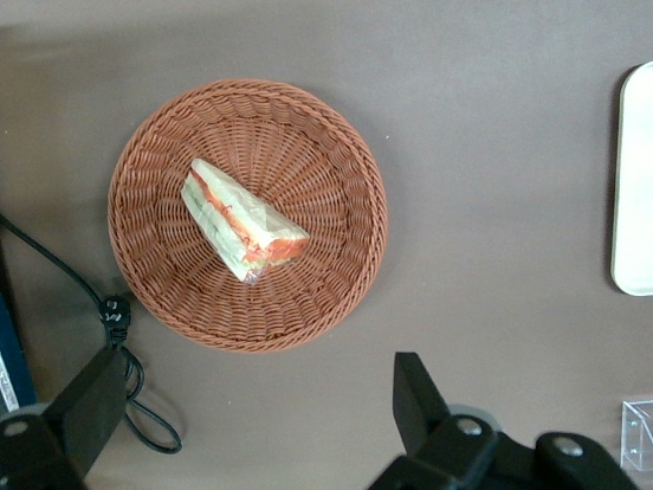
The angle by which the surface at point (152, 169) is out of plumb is 33 deg.
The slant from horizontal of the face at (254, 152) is 4 deg.
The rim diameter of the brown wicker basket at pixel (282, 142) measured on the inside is 10.7 in.
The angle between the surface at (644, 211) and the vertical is 89 deg.
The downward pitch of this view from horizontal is 74 deg.
